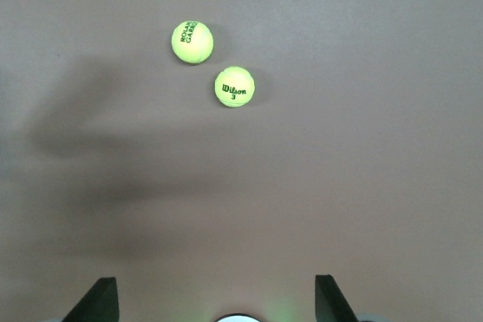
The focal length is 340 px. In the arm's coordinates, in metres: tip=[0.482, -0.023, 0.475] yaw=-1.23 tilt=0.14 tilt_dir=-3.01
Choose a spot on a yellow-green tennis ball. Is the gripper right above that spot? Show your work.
Yellow-green tennis ball: at (191, 38)
Going straight down, the gripper lands at: (237, 127)
Gap right in the image ≈ -0.070 m
Gap up in the image ≈ 0.151 m
Image right, in the arm's axes = (cos(yaw), sin(yaw)) = (cos(-1.23), sin(-1.23)) = (0.334, -0.942)
Image up, in the arm's axes = (-sin(yaw), cos(yaw)) = (0.942, 0.334)
Move = gap right * image right + gap up * image up = -0.070 * (0.334, -0.942) + 0.151 * (0.942, 0.334) = (0.119, 0.116) m
Target = tip + move = (0.482, -0.023) + (0.119, 0.116) = (0.601, 0.093) m
Distance to move = sqrt(0.119^2 + 0.116^2) = 0.166 m
Lined up (within 0.02 m)? 0.166 >= 0.02, so no
